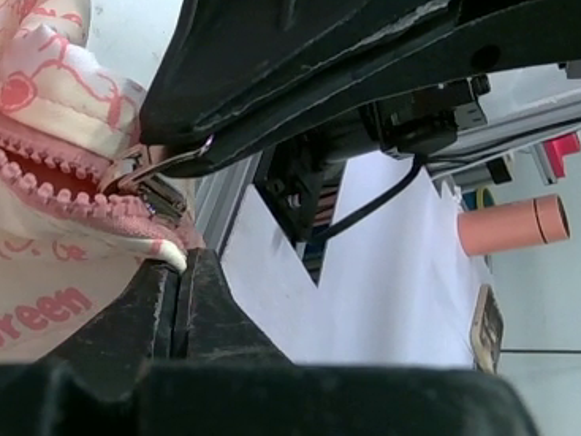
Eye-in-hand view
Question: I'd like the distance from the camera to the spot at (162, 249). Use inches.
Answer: roughly 5.2in

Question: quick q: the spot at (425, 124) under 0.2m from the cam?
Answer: nope

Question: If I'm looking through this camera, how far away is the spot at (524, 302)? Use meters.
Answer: roughly 2.526m

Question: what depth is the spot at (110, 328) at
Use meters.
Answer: roughly 0.092m

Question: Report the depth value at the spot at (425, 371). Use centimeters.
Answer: roughly 3.6cm

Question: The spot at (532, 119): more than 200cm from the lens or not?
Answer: nope

